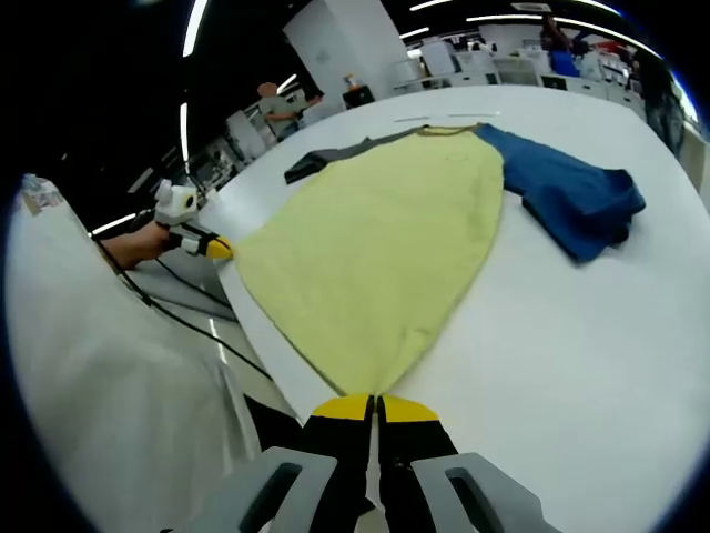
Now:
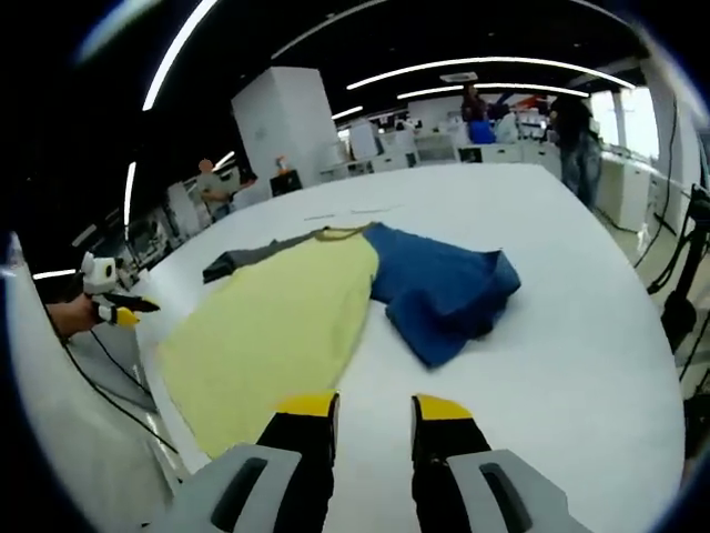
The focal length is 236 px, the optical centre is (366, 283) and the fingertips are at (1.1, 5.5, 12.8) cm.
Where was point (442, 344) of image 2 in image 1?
[587, 241]
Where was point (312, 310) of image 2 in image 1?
[435, 195]
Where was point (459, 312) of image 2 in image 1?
[601, 213]
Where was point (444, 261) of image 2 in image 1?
[566, 169]
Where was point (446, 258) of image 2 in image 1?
[568, 166]
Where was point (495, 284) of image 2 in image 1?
[631, 194]
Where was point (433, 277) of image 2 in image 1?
[560, 180]
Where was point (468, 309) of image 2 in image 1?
[608, 212]
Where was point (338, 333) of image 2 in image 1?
[476, 219]
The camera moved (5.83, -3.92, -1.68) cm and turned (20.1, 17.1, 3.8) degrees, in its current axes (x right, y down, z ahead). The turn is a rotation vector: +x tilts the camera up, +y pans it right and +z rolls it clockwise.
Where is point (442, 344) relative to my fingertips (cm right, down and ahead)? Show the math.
Same point in image 1: (587, 241)
Lens distortion: too large to triangulate
Depth by eye: about 17.9 cm
Right of the camera: about 6.1 cm
Down from the camera: about 4.9 cm
Offset = (right, down, depth) - fingertips = (6.1, 4.9, 17.9) - (1.1, 5.5, 12.8) = (5.0, -0.6, 5.1) cm
Between the fingers? no
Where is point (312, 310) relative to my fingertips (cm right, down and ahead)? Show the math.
Same point in image 1: (435, 195)
Lens distortion: too large to triangulate
Depth by eye: about 26.4 cm
Right of the camera: about -6.2 cm
Down from the camera: about 3.0 cm
Offset = (right, down, depth) - fingertips = (-6.2, 3.0, 26.4) - (1.1, 5.5, 12.8) = (-7.3, -2.5, 13.6) cm
Between the fingers? no
